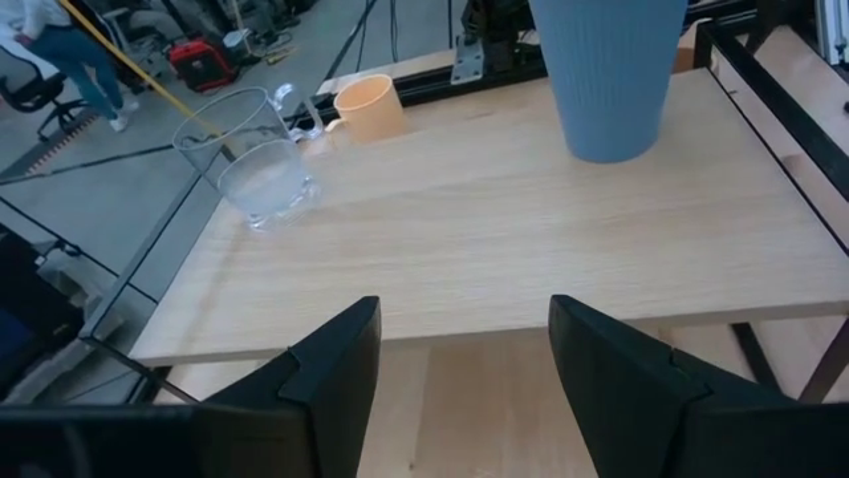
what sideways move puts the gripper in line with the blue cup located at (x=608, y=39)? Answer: 7.5 centimeters right
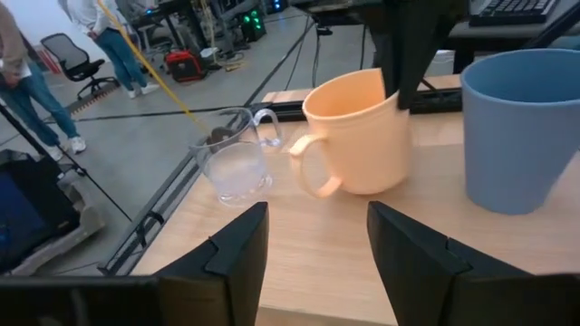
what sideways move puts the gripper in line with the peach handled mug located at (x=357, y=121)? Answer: 3.6 centimeters right
